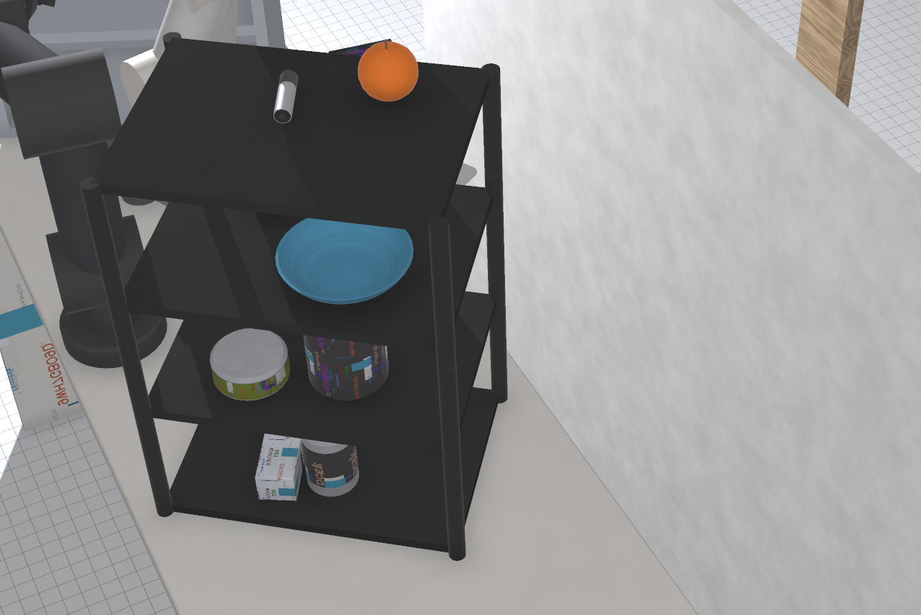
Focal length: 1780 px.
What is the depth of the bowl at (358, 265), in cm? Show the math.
True size ≈ 13.6 cm
Opposite edges: (275, 255), (406, 271)
Size in the image = √((406 - 275)² + (271 - 255)²) = 132 px
Depth = focal length × true size / size in the image = 1780 × 13.6 / 132 = 183.4 cm
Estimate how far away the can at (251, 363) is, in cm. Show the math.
True size ≈ 8.4 cm
Opposite edges: (211, 370), (288, 357)
Size in the image = √((288 - 211)² + (370 - 357)²) = 78 px
Depth = focal length × true size / size in the image = 1780 × 8.4 / 78 = 191.7 cm
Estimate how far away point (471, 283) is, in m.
3.286
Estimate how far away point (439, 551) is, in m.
1.992
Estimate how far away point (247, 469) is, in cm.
207.3
